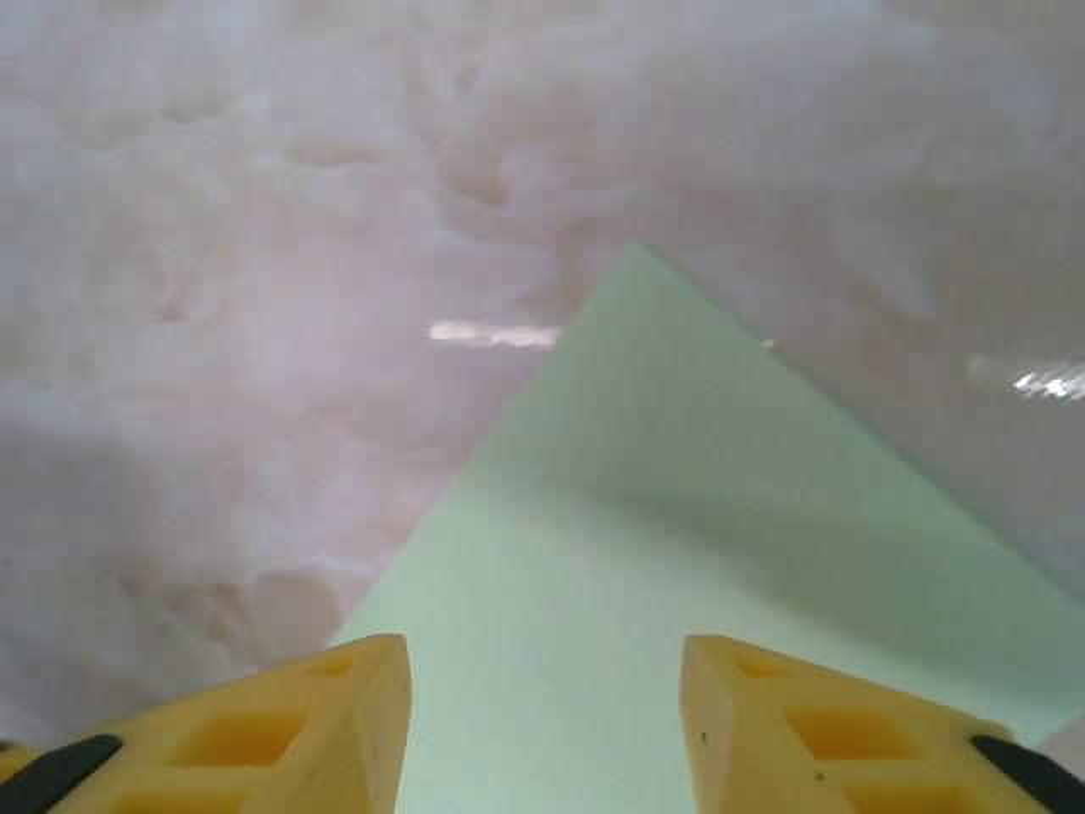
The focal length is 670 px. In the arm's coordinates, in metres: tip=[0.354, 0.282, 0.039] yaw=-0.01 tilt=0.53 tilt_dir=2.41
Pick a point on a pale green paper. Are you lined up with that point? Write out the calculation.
Pale green paper: pixel (668, 490)
Where the gripper would land: (613, 591)
Error right in the picture ≈ 0.010 m
Error up in the picture ≈ 0.020 m
Picture right, in the arm's axes = (cos(yaw), sin(yaw)) = (cos(-0.01), sin(-0.01)) = (1.000, -0.010)
Picture up, in the arm's axes = (-sin(yaw), cos(yaw)) = (0.010, 1.000)
Move = error right × picture right + error up × picture up = 0.010 × (1.000, -0.010) + 0.020 × (0.010, 1.000) = (0.010, 0.020) m
New position = tip + move = (0.354, 0.282) + (0.010, 0.020) = (0.364, 0.302) m
Distance to move = √(0.010² + 0.020²) = 0.022 m
Lined up (within 0.02 m)? 0.022 ≥ 0.02, so no
